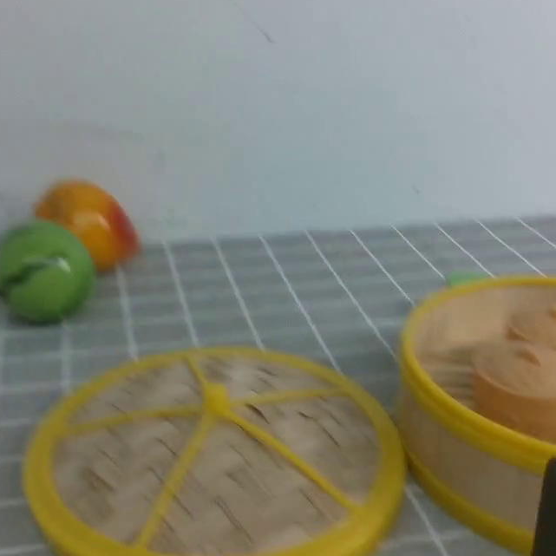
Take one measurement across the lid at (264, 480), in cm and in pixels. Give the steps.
Real span ~ 20.6 cm
Edges: (24, 480), (403, 480)
Span in the image = 403 - 24 = 379 px
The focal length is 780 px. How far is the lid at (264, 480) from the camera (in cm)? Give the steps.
Depth = focal length * real span / span in the image = 780 * 20.6 / 379 = 42.4 cm
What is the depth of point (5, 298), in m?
0.593
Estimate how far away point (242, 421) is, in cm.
43.8
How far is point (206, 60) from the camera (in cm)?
70.2
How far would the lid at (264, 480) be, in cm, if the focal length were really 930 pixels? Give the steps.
Depth = focal length * real span / span in the image = 930 * 20.6 / 379 = 50.5 cm
